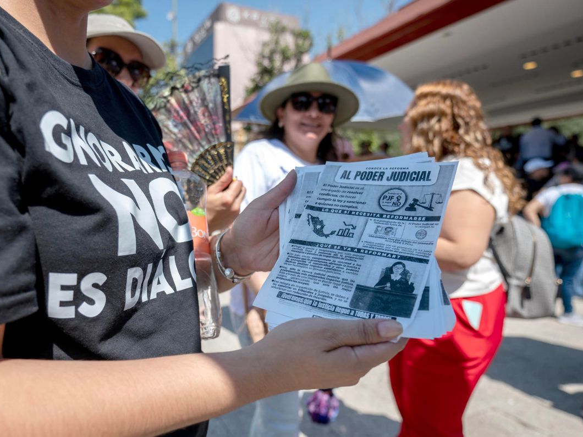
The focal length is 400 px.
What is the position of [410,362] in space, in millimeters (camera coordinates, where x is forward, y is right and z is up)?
(2021, 593, -719)

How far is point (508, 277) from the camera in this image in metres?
2.52

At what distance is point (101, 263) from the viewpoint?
2.29 ft

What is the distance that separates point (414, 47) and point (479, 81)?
3583 millimetres

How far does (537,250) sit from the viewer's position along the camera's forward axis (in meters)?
2.51

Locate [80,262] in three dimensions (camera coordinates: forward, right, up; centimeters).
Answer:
(67, -36, -7)

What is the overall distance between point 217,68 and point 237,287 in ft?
4.12

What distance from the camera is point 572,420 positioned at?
9.72 ft

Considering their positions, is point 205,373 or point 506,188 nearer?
point 205,373

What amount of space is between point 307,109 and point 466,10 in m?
4.08

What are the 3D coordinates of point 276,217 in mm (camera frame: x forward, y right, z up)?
(1111, -42, 3)

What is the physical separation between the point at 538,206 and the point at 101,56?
5203 millimetres

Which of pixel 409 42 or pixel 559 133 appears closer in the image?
pixel 409 42

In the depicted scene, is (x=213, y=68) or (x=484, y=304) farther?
(x=484, y=304)

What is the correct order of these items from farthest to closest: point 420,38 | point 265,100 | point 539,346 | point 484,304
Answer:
point 420,38, point 539,346, point 265,100, point 484,304

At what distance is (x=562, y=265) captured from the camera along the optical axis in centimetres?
523

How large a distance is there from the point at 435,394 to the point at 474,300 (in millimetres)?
493

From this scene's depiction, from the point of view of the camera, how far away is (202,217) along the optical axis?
1.27 metres

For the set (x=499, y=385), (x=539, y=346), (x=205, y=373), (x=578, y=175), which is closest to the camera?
(x=205, y=373)

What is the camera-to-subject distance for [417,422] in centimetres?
198

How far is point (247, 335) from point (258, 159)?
98cm

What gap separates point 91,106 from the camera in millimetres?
842

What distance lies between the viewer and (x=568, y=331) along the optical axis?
4667 millimetres
